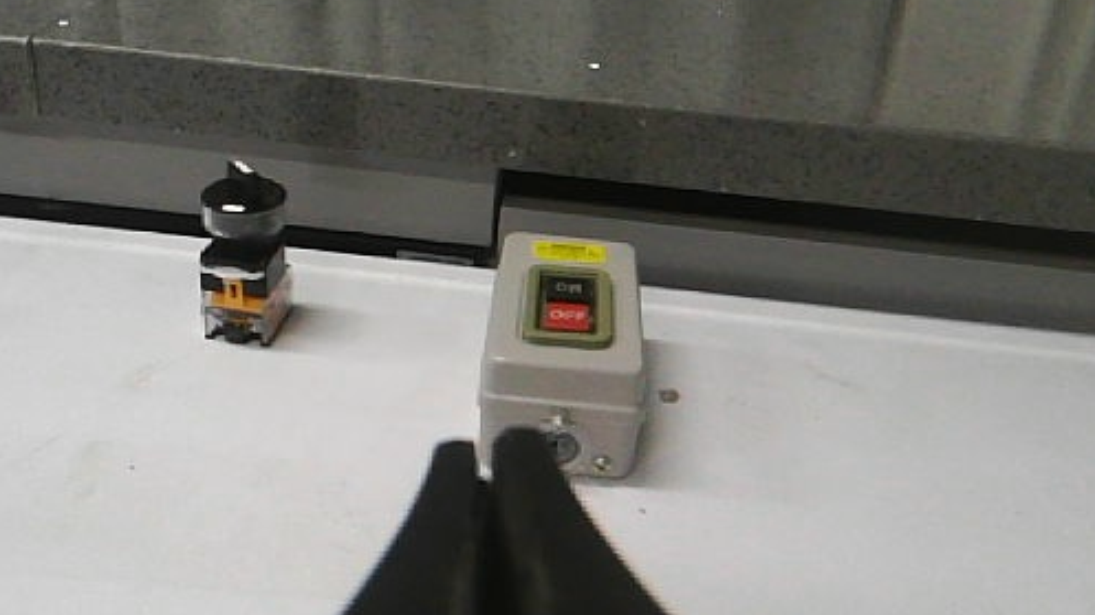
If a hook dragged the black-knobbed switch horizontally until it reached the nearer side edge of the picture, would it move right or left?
left

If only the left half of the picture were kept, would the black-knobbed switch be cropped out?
no

